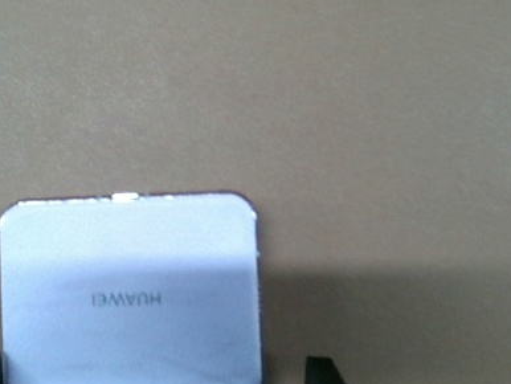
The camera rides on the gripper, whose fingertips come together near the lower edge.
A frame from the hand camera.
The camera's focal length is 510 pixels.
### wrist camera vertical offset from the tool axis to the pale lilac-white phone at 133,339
0.6 inches up

